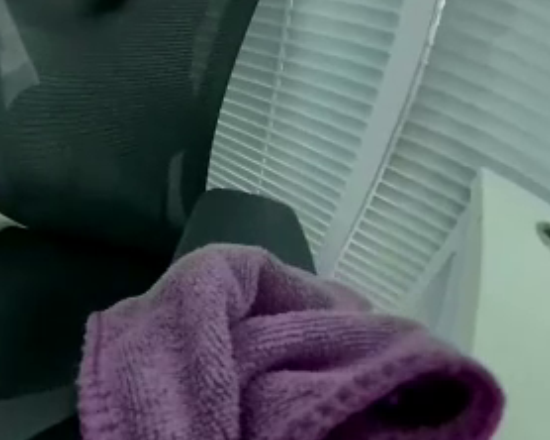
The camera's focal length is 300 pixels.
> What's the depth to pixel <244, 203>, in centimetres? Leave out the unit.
21.4
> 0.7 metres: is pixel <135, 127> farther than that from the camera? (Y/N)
N
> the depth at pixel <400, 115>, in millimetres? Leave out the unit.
369
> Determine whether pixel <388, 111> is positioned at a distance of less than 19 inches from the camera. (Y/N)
Y
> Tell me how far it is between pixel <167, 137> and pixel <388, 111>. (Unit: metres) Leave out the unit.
0.290
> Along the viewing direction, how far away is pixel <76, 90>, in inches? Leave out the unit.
13.3
